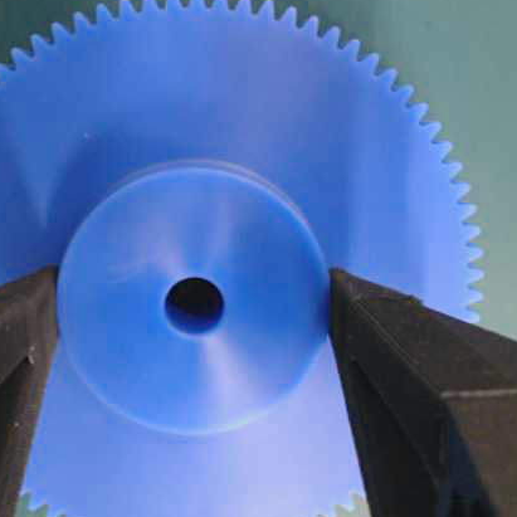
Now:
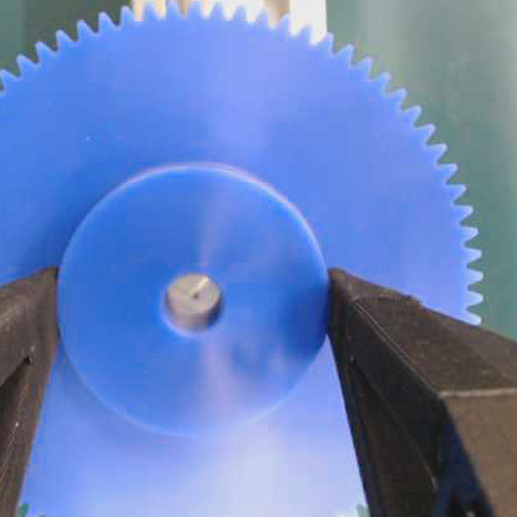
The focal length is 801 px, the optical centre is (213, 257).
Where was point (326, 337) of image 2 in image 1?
moved
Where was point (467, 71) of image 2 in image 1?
out of view
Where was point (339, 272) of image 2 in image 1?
moved
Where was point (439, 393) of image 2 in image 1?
on the gripper
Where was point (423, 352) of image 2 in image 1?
on the gripper
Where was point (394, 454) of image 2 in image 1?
on the gripper
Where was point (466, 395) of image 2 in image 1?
on the gripper
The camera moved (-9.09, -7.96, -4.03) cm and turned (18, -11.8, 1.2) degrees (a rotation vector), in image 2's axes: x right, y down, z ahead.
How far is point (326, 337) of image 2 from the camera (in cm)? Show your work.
In image 1: it moved, so can't triangulate
Estimated depth ≈ 15.7 cm
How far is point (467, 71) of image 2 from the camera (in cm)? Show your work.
In image 1: out of view, so can't triangulate
Estimated depth ≈ 24.3 cm
